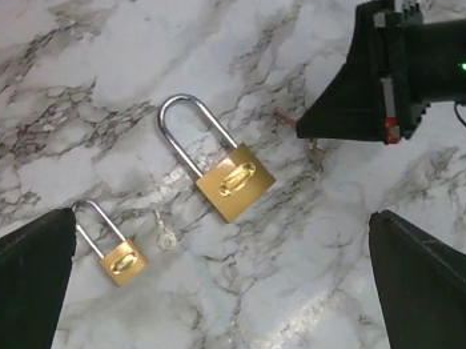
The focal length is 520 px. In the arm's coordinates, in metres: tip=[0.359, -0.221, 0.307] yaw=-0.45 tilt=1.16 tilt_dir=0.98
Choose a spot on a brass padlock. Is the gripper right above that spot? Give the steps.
Brass padlock: at (125, 261)
Going straight down, the gripper lands at: (131, 270)
Gap right in the image ≈ -0.004 m
Gap up in the image ≈ 0.007 m
Image right, in the arm's axes = (cos(yaw), sin(yaw)) = (cos(-0.45), sin(-0.45)) = (0.900, -0.435)
Image up, in the arm's axes = (-sin(yaw), cos(yaw)) = (0.435, 0.900)
Move = gap right · image right + gap up · image up = -0.004 · (0.900, -0.435) + 0.007 · (0.435, 0.900) = (-0.001, 0.008) m
New position = tip + move = (0.359, -0.221) + (-0.001, 0.008) = (0.358, -0.213) m
Length of the move = √((-0.001)² + 0.008²) = 0.008 m
Lined up (within 0.02 m)? 0.008 < 0.02, so yes
